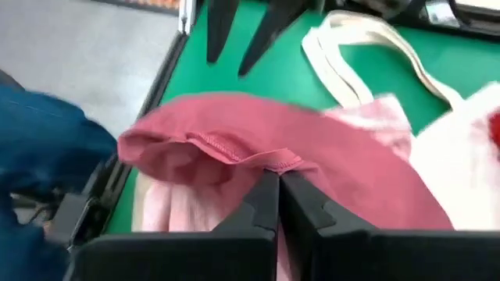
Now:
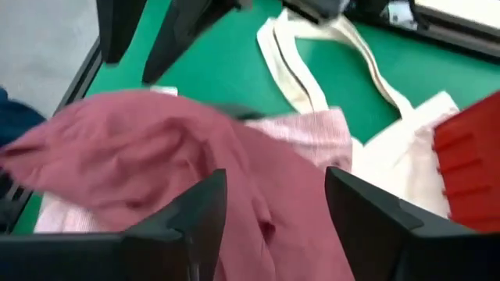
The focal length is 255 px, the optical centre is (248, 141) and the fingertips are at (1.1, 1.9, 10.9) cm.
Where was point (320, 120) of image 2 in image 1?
[376, 108]
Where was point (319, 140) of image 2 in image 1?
[378, 126]
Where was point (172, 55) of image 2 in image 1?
[261, 52]
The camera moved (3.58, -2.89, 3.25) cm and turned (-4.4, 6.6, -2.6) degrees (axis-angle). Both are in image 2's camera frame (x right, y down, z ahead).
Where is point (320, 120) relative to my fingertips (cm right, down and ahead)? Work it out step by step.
Same point in image 1: (376, 108)
Lens distortion: small
Corrected for the turn = (376, 108) rotated by (4.4, -6.6, 2.6) degrees = (344, 95)
Disparity in y = 95 - 120 = -25 px
Pixels from centre = 95 - 141 = -46 px
Depth = (focal length × move down - pixels from centre × move ahead) / disparity = (255 × (-2.89) - (-46) × 3.25) / (-25) = (-736.95 - (-149.5)) / (-25) = -587.45 / (-25) = 23.5 cm
Right of the camera = (x - centre x) × depth / focal length = (320 - 248) × 23.5 / 255 = 6.6 cm
Down from the camera = (y - centre y) × depth / focal length = (120 - 141) × 23.5 / 255 = -1.9 cm
From the fingertips = (right, down, depth) - fingertips = (6.6, -1.9, 23.5) - (1.1, 1.9, 10.9) = (5.5, -3.8, 12.6) cm
Would the fingertips close on that exact spot? no
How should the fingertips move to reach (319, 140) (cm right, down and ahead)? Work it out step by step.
Same point in image 1: (378, 126)
Lens distortion: small
Corrected for the turn = (378, 126) rotated by (4.4, -6.6, 2.6) degrees = (345, 112)
Disparity in y = 112 - 140 = -28 px
Pixels from centre = 112 - 141 = -29 px
Depth = (focal length × move down - pixels from centre × move ahead) / disparity = (255 × (-2.89) - (-29) × 3.25) / (-28) = (-736.95 - (-94.25)) / (-28) = -642.7 / (-28) = 23.0 cm
Right of the camera = (x - centre x) × depth / focal length = (319 - 248) × 23.0 / 255 = 6.4 cm
Down from the camera = (y - centre y) × depth / focal length = (140 - 141) × 23.0 / 255 = -0.1 cm
From the fingertips = (right, down, depth) - fingertips = (6.4, -0.1, 23.0) - (1.1, 1.9, 10.9) = (5.3, -2.0, 12.1) cm
Would the fingertips close on that exact spot? no
